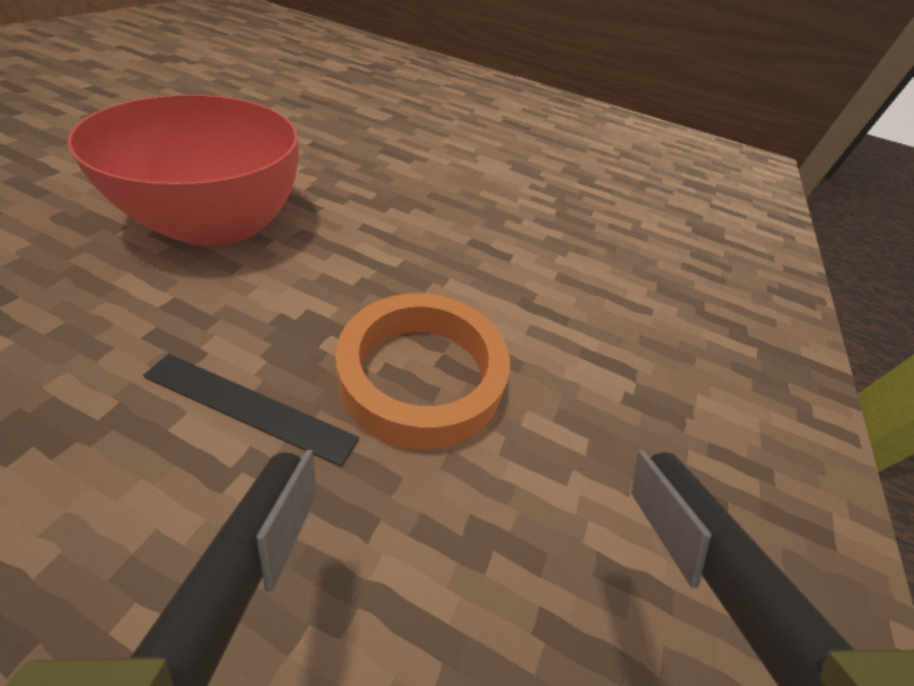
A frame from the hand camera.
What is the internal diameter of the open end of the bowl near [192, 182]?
14 centimetres
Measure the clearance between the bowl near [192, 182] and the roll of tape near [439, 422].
11 centimetres
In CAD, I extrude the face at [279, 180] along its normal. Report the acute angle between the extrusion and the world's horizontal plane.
10 deg
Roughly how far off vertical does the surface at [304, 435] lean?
90 deg
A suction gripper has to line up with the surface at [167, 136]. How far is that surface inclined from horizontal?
71 deg
